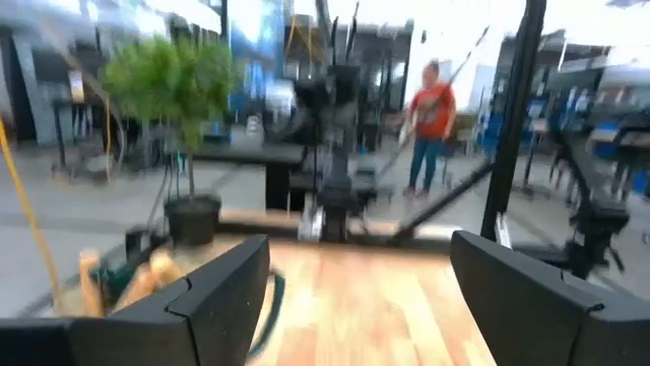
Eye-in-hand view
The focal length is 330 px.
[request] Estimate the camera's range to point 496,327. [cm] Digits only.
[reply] 8.4
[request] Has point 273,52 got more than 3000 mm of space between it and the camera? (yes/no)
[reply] no
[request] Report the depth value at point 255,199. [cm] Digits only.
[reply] 360.2
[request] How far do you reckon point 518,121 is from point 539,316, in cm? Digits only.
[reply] 71.6
